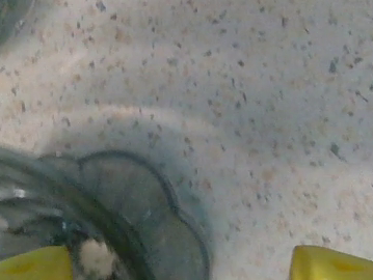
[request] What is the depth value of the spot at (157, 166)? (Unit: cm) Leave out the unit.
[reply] 16.8
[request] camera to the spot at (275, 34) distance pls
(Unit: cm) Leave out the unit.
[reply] 15.8
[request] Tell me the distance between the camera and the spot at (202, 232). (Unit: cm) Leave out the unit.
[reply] 16.6
